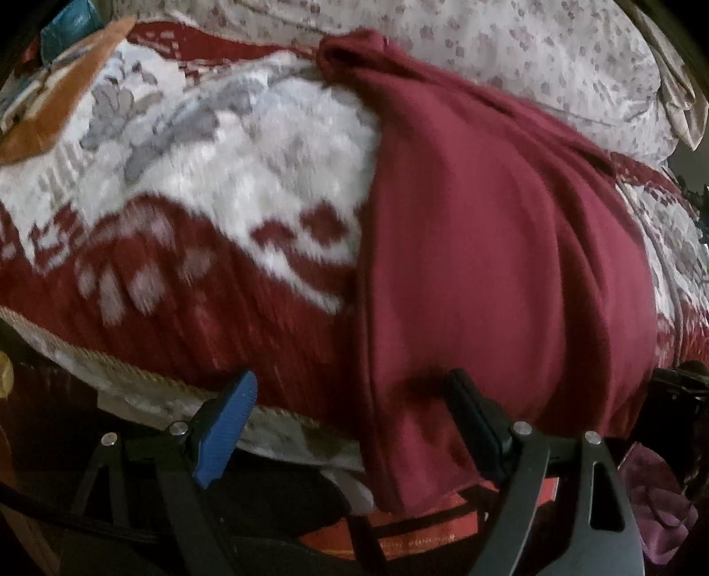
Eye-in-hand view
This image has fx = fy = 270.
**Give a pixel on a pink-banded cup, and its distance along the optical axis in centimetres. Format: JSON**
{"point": null, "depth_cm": null}

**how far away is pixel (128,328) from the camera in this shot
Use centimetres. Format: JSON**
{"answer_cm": 10.2}

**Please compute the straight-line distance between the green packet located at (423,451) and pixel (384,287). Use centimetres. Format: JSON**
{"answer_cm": null}

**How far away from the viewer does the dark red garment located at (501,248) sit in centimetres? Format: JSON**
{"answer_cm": 12.7}

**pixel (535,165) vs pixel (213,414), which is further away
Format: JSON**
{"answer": "pixel (535,165)"}

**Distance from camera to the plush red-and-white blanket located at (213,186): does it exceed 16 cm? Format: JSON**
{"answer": false}

